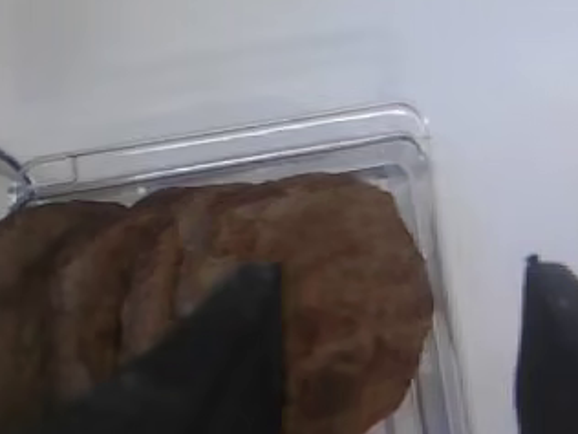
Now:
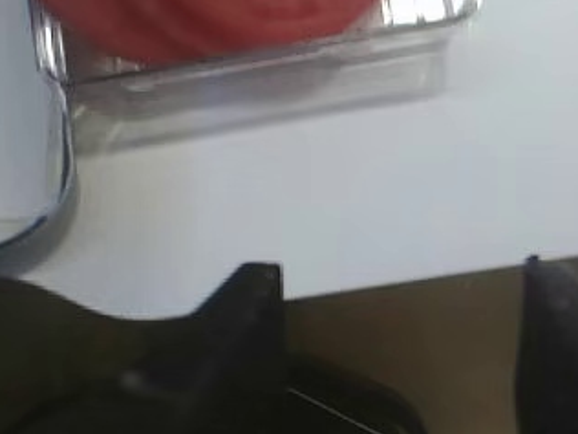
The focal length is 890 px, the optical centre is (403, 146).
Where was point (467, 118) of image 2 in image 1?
out of view
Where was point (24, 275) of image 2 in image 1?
out of view
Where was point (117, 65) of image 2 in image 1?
out of view
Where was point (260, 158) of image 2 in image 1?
out of view
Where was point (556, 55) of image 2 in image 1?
out of view
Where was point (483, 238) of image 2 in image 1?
out of view
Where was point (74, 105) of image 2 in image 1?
out of view
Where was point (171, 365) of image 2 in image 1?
on the gripper
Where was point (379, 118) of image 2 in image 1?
out of view
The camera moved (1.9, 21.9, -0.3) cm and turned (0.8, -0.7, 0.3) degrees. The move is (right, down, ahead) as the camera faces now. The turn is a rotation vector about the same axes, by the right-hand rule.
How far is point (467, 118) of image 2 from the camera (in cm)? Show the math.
In image 1: out of view, so can't triangulate
Depth by eye ≈ 31.2 cm
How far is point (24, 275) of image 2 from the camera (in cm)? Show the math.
In image 1: out of view, so can't triangulate
Depth by eye ≈ 30.9 cm
